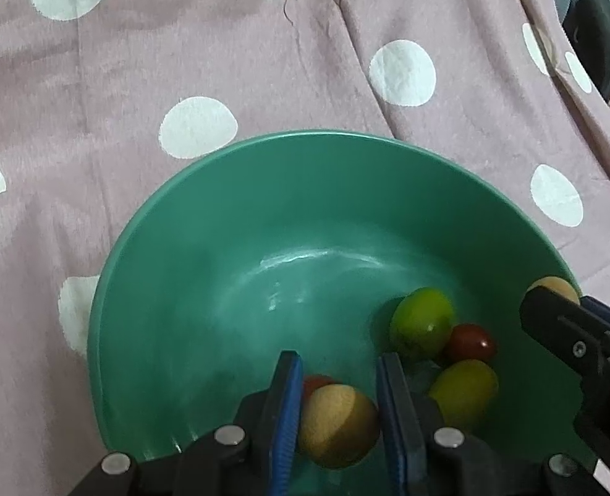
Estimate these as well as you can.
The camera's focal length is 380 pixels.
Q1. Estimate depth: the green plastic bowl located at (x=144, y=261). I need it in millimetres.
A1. ~138 mm

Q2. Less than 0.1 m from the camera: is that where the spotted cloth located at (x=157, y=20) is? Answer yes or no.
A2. no

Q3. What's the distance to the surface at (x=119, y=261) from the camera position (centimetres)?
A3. ~12.1 cm

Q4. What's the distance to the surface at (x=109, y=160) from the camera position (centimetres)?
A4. ~26.4 cm

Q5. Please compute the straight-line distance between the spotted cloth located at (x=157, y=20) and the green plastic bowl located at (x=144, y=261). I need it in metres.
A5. ~0.240 m

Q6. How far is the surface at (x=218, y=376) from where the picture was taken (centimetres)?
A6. ~17.1 cm

